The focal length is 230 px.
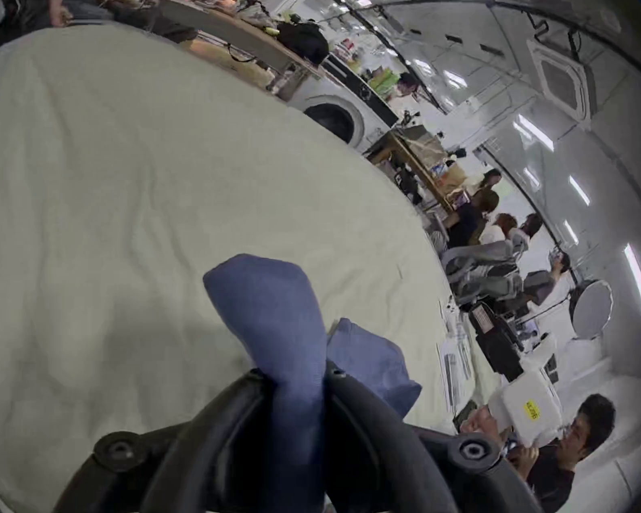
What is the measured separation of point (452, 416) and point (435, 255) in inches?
31.05

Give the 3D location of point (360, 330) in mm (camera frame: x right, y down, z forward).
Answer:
(70, 125, 376)

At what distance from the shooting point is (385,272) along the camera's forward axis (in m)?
0.562

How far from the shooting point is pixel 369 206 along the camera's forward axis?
2.378 feet

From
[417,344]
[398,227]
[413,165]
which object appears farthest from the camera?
[413,165]

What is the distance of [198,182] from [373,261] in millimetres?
410

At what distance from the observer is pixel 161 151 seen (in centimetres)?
26.1

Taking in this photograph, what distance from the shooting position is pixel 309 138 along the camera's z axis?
70.0 centimetres

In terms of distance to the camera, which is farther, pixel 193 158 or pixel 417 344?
pixel 417 344

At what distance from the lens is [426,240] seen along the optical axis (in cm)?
110.2

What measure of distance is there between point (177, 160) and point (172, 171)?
2.7 cm

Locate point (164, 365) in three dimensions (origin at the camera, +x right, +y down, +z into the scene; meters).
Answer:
(-0.138, 0.100, 0.159)

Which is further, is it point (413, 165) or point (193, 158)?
point (413, 165)

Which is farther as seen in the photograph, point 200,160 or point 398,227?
point 398,227

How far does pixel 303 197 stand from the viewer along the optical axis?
462 millimetres

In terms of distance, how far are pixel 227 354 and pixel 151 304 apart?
3.65 inches

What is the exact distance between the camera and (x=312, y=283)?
35.6 cm

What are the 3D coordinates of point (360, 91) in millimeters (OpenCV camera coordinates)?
(239, -888, 1032)

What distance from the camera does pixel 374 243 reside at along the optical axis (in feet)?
1.952

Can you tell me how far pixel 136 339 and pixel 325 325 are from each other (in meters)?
0.249

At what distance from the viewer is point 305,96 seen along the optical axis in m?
1.041

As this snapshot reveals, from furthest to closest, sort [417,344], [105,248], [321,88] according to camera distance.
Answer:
1. [321,88]
2. [417,344]
3. [105,248]

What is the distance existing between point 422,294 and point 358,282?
349mm
